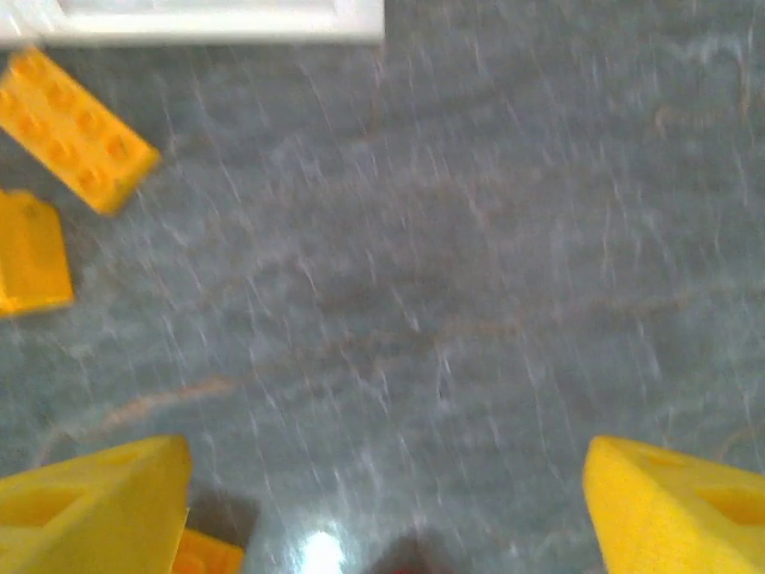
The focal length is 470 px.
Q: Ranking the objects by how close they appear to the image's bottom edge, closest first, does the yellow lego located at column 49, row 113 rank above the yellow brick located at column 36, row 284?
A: No
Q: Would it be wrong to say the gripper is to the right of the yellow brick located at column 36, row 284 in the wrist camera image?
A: No
